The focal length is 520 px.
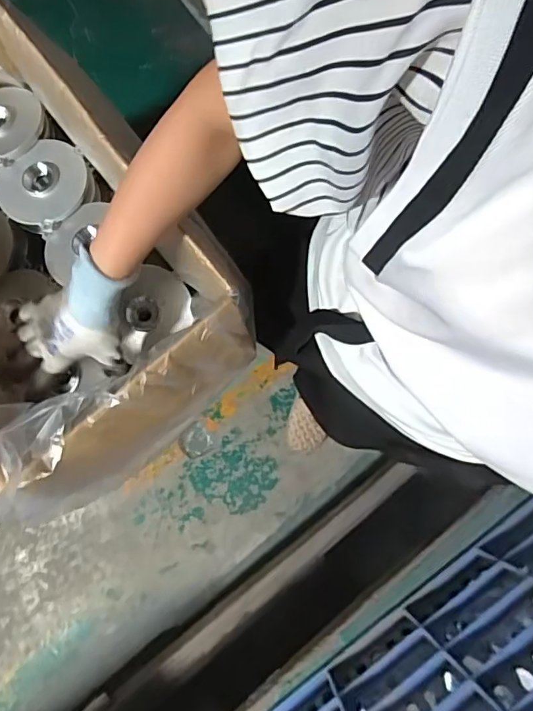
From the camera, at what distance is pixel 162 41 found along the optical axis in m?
1.460

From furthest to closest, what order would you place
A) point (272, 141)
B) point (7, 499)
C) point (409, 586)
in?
point (409, 586)
point (7, 499)
point (272, 141)

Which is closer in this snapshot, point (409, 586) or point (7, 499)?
point (7, 499)

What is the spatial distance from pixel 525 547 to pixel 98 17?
162.4cm

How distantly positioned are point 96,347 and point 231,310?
0.132m

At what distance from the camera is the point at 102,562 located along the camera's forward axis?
1.263 metres

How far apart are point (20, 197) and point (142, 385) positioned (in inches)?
11.96

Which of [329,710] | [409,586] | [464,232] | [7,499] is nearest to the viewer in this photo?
[464,232]

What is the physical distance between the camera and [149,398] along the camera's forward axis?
47.0 centimetres

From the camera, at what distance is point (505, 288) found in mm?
237

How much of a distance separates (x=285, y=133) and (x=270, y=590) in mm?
982

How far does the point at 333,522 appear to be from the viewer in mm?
1121

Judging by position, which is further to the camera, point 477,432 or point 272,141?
point 477,432

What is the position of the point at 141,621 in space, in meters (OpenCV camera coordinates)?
(-0.294, 0.573, 1.283)

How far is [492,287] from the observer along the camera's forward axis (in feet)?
0.789

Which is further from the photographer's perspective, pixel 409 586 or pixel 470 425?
pixel 409 586

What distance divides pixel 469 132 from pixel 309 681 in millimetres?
587

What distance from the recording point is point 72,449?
0.447 m

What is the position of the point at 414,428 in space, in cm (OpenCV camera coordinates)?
(11.7, 5.1, 46.9)

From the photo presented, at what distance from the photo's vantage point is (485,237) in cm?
22.7

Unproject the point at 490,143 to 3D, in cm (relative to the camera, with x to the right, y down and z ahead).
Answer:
(7.7, -7.6, 18.5)

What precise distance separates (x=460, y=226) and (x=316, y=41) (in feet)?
0.326

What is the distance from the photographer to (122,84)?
137.6 centimetres
